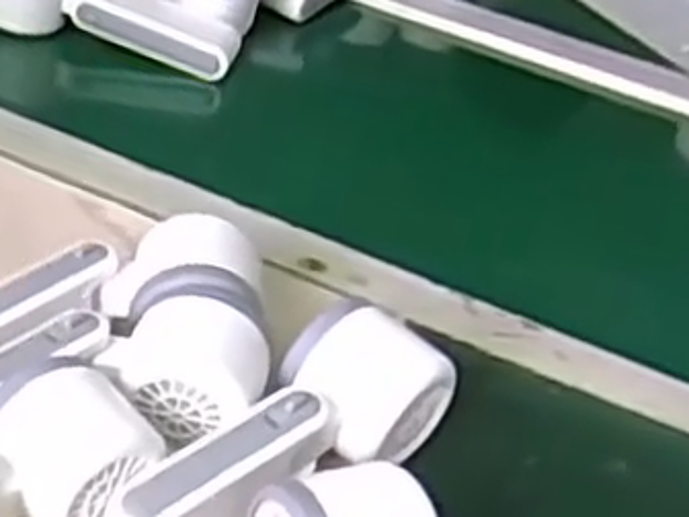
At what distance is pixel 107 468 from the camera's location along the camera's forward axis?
45.3 centimetres

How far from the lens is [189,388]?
50.2 centimetres

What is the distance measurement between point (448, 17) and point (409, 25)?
0.03 meters

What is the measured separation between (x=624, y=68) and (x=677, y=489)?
50.1 cm

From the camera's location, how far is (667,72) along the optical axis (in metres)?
1.00

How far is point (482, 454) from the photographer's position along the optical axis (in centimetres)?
56.5

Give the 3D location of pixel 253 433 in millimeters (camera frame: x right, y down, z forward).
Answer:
(-34, 66, 484)

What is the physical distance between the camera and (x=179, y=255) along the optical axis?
56.5 centimetres

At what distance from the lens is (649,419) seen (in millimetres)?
604

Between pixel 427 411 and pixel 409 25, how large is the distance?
0.53m

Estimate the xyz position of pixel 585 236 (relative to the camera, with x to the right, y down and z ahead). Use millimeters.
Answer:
(186, -15, 1045)

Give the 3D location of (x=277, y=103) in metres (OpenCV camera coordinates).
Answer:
(-0.055, -0.124, 1.047)

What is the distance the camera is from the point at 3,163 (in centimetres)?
66.4

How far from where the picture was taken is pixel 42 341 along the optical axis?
0.51 metres

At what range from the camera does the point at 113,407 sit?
46.6cm
